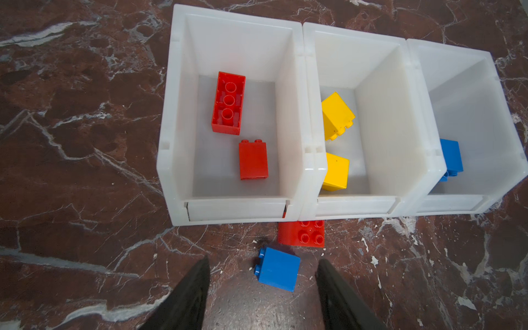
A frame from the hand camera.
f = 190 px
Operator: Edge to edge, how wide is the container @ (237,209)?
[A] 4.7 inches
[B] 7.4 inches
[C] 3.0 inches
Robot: [A]
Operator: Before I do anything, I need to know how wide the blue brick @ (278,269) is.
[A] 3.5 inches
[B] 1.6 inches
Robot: [B]
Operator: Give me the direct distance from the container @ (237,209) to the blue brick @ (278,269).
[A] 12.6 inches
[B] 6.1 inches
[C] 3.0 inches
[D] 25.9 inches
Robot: [C]
